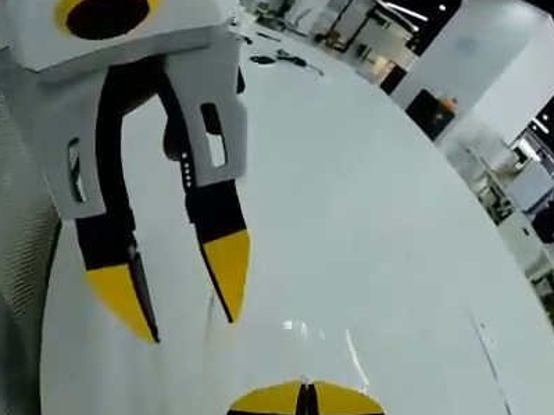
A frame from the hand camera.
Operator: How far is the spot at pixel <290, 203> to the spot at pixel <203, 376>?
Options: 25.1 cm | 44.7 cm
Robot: 25.1 cm
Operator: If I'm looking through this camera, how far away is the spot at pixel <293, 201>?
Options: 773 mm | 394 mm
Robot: 394 mm
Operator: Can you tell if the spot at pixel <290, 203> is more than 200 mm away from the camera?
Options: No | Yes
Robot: Yes
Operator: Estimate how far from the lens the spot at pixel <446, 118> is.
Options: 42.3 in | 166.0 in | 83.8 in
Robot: 83.8 in
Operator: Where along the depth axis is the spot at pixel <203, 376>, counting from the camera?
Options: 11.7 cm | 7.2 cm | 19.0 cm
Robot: 19.0 cm
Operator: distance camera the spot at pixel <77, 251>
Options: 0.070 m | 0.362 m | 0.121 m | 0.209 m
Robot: 0.209 m
